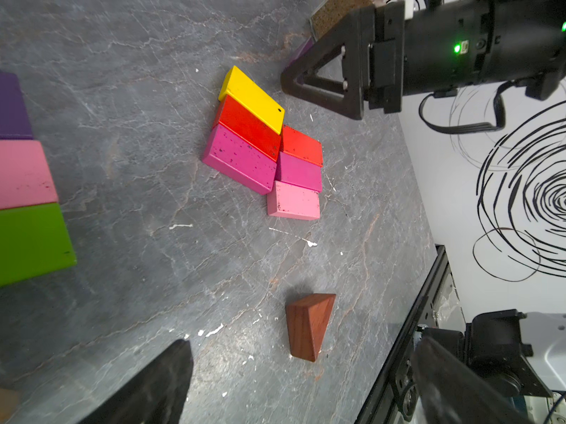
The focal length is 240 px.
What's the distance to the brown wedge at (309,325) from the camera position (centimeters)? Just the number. 19.7
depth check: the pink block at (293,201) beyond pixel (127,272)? yes
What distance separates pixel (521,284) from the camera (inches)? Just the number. 19.5
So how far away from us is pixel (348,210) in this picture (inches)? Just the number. 12.6
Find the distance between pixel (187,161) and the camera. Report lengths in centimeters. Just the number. 18.4
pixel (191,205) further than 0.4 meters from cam no
